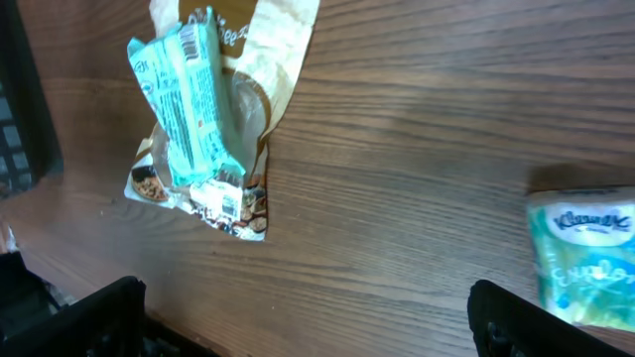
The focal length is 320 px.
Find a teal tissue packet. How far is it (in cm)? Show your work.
Pixel: (175, 62)
Edges: (169, 31), (203, 181)
Size in the image = √((203 - 169)² + (181 - 31)²) = 154 px
Actual size ≈ 11.7 cm
Depth = focal length × actual size / size in the image = 320 × 11.7 / 154 = 24.3 cm
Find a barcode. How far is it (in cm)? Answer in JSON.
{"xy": [186, 34], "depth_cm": 23.7}
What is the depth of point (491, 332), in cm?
8.3
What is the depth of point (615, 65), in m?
0.159
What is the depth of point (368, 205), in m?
0.253
